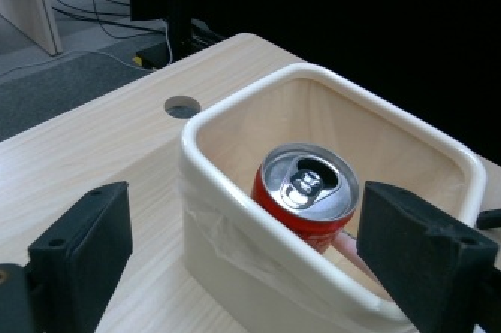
> I want to know how far the can is from the camera.
17.1 cm
> Range to the cream square bin?
17.4 cm
> Hey, how wide's the can?
5.5 cm
> How far apart, point to point, are the cream square bin near (292, 291) and the can near (305, 188)?
5.6 cm
